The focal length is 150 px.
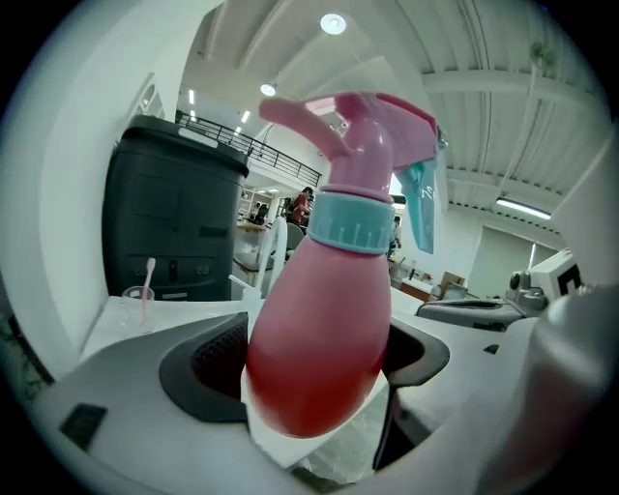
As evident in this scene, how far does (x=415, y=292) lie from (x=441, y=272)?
2819 mm

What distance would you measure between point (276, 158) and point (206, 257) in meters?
6.49

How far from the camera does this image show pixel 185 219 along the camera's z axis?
1.371 ft

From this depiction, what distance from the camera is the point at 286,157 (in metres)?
5.90

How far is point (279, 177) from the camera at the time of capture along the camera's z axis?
19.877 ft

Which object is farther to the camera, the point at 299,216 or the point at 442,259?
the point at 442,259

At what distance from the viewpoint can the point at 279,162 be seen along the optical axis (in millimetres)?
5836

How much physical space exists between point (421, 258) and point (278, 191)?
629.5 centimetres

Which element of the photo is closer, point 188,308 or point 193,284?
point 188,308

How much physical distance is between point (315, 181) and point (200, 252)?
7.80m

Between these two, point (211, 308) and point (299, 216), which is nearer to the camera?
point (211, 308)

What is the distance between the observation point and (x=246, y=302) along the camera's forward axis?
0.42 metres

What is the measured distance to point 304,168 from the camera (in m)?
6.71

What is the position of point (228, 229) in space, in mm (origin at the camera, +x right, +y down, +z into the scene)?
(-348, -68, 579)

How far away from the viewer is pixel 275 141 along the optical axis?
5.42 metres

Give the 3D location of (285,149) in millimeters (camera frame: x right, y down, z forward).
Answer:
(-1080, -4329, 5835)

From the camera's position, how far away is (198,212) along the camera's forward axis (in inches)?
17.72

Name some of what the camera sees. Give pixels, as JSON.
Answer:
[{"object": "pink spray bottle", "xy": [324, 338]}]
